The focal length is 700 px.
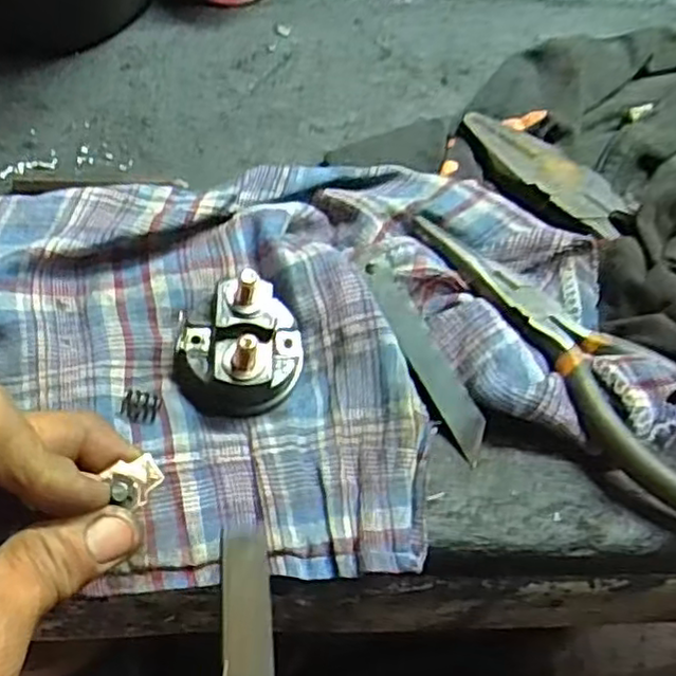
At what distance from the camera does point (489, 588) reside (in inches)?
10.98

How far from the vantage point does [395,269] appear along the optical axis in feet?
0.966

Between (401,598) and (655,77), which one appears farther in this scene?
(655,77)

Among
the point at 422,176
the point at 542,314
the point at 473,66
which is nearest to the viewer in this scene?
the point at 542,314

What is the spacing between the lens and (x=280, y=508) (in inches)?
9.34

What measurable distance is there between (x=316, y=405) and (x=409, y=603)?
89 millimetres

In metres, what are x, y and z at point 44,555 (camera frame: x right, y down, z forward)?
(-0.082, 0.061, 0.175)

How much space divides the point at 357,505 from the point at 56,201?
17.0 cm

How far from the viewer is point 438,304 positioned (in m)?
0.289

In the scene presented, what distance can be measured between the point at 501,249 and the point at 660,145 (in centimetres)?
10.5

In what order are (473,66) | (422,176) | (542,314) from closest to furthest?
(542,314)
(422,176)
(473,66)

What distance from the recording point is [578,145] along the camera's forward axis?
0.365 m

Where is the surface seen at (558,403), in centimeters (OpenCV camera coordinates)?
(7.4, 2.8, 27.4)

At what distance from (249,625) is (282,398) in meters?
0.105

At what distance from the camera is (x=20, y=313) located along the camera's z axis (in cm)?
25.0

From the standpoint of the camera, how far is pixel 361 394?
271mm

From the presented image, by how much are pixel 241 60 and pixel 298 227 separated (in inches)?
3.97

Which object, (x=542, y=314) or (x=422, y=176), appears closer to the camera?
(x=542, y=314)

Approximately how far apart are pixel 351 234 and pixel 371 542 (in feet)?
0.433

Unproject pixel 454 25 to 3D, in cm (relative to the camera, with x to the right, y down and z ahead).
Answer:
(4.7, -14.3, 39.7)

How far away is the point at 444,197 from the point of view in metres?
0.321

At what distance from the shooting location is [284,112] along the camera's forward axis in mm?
345

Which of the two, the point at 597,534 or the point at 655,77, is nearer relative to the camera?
the point at 597,534
